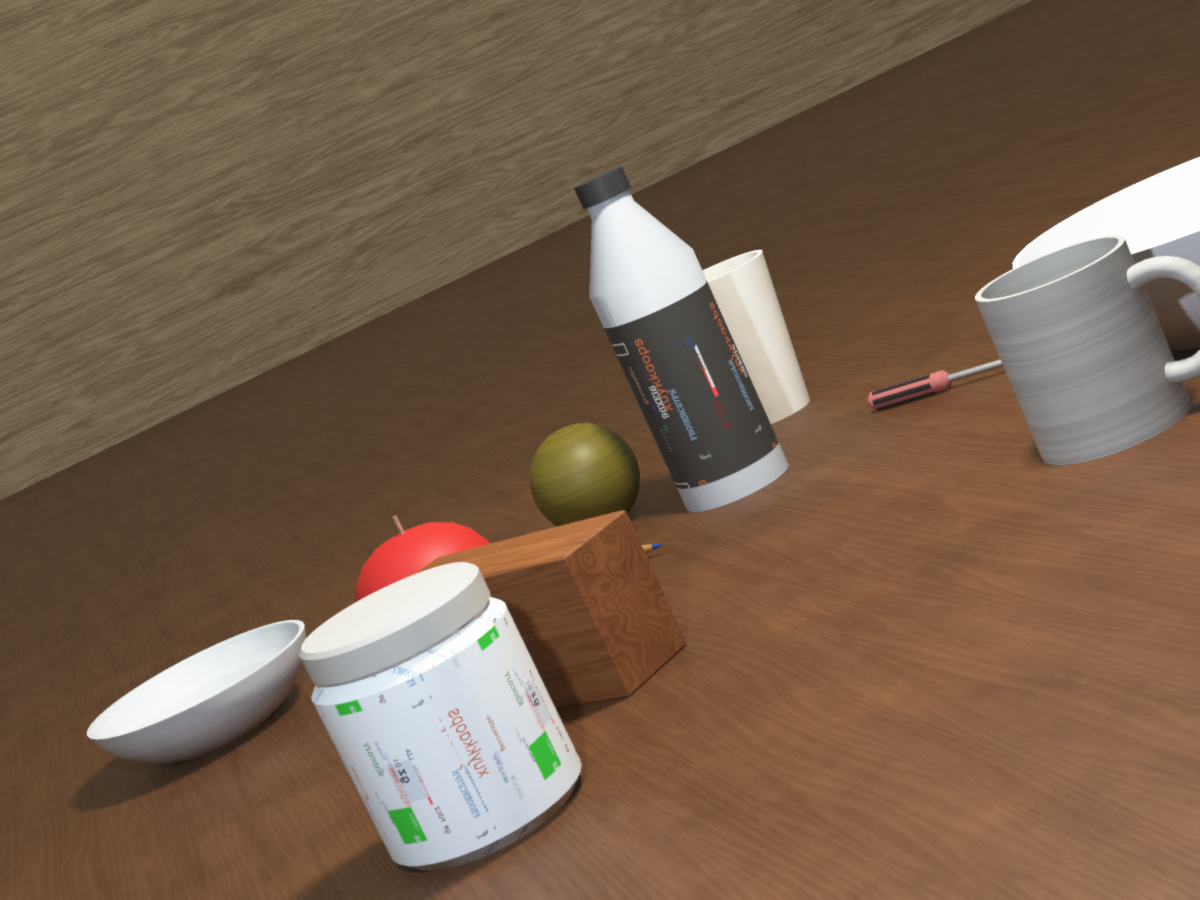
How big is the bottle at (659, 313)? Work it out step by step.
Physical size ≈ 19.8 cm
Edges: (597, 175), (742, 497)
Size in the image = √((742 - 597)² + (497 - 175)²) = 353 px
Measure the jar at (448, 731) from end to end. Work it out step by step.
Physical size ≈ 11.6 cm
Edges: (378, 591), (505, 846)
Size in the image = √((505 - 378)² + (846 - 591)²) = 285 px
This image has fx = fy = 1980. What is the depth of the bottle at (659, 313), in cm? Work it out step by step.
Depth = focal length · physical size / size in the image = 1980 · 19.8 / 353 = 111.1 cm
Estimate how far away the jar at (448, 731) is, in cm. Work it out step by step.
Depth = focal length · physical size / size in the image = 1980 · 11.6 / 285 = 80.6 cm
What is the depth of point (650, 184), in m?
3.715
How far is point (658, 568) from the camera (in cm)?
105.8
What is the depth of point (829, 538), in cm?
97.0
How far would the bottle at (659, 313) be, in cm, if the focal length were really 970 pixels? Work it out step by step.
Depth = focal length · physical size / size in the image = 970 · 19.8 / 353 = 54.4 cm
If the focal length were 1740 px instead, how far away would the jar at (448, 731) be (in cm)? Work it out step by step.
Depth = focal length · physical size / size in the image = 1740 · 11.6 / 285 = 70.8 cm
